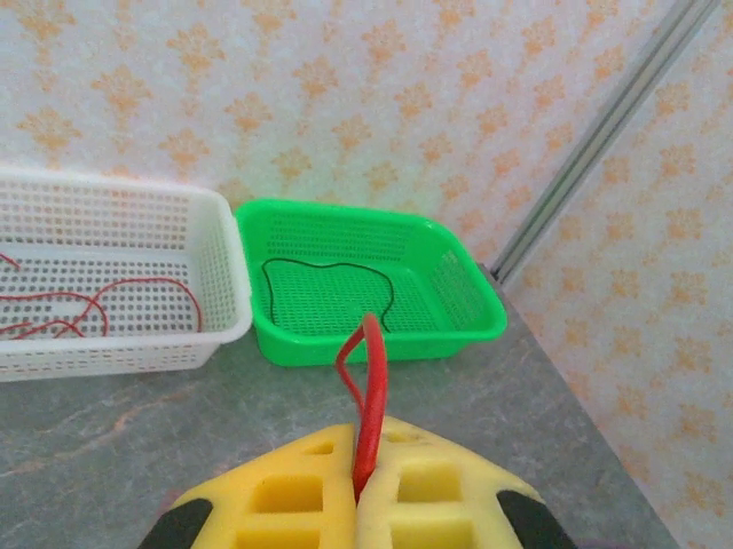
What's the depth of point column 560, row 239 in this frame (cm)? Roughly 83.2cm.
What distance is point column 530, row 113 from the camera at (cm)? Roughly 69.8cm.
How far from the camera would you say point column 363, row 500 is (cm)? Roughly 6.2cm.
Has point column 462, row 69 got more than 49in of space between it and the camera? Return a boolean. False
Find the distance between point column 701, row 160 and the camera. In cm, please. Roughly 62.7cm.
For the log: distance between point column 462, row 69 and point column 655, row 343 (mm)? Roughly 498mm.
